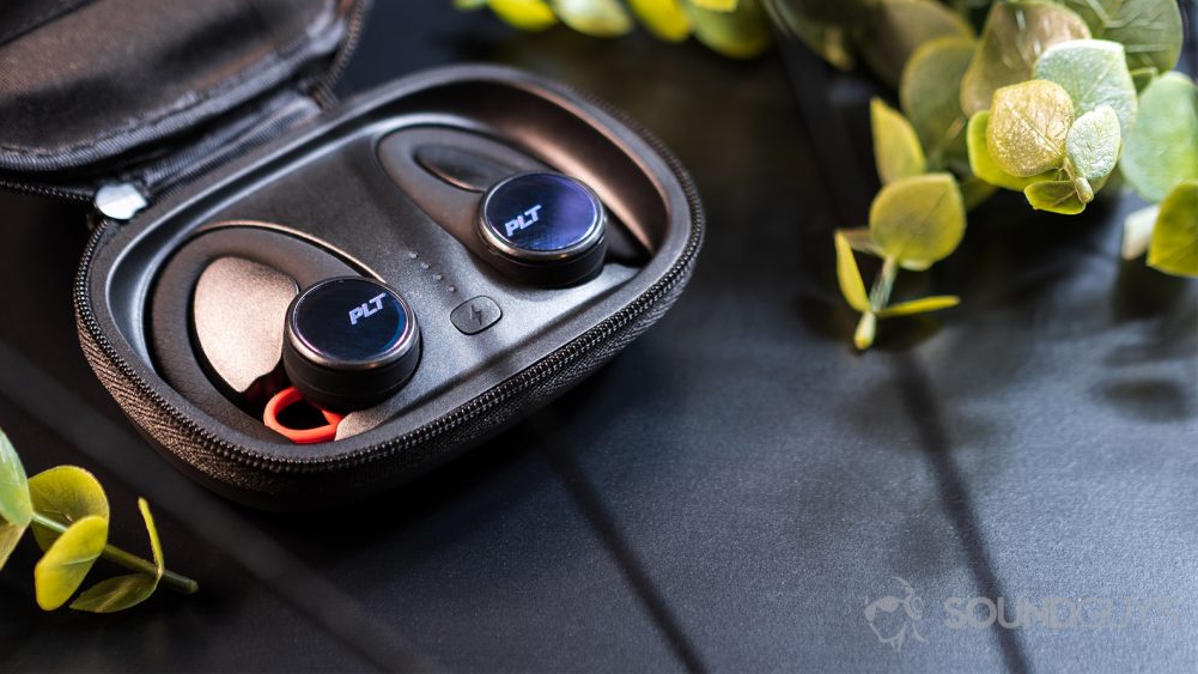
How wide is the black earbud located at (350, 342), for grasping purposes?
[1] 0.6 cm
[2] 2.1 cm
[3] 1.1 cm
2
